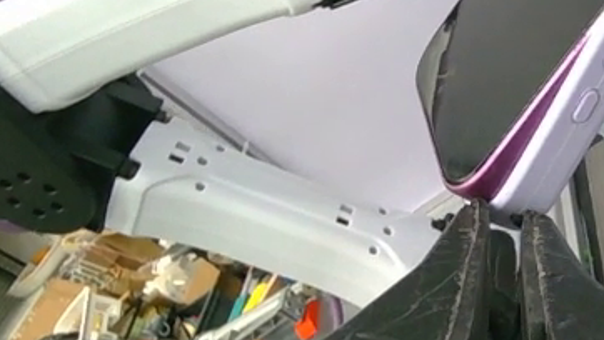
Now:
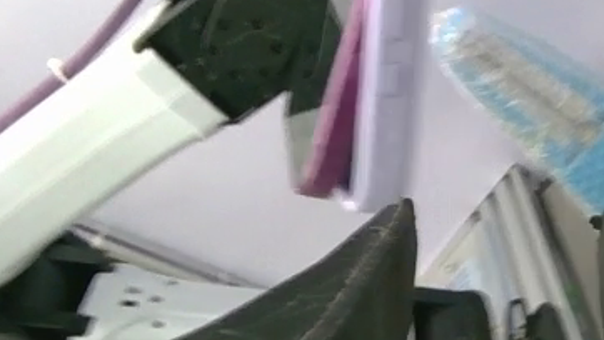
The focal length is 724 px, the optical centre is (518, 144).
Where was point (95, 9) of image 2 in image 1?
out of view
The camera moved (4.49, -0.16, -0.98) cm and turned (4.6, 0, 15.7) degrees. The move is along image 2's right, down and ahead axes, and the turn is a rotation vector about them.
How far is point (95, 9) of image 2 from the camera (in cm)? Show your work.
Same point in image 1: out of view, so can't triangulate
Depth by eye ≈ 63.9 cm
